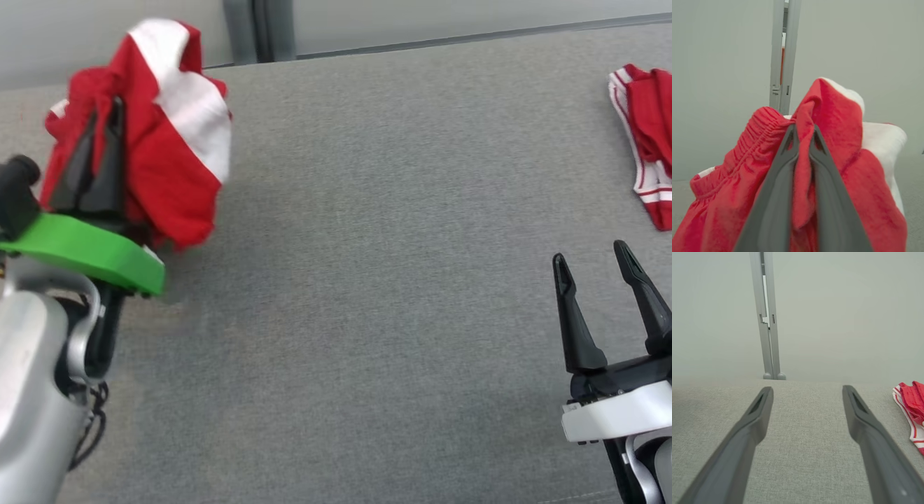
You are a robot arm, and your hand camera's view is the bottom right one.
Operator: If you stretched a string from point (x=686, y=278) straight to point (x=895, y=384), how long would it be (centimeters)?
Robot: Roughly 98.1cm.
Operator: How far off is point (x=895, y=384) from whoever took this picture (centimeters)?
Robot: It's about 76.6cm away.
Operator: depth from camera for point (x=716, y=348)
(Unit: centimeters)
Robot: Looks like 79.9cm.
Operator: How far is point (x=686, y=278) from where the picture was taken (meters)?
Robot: Looks like 0.677m.
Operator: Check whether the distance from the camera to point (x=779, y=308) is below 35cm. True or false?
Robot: false
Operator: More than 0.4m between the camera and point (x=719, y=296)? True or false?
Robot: true
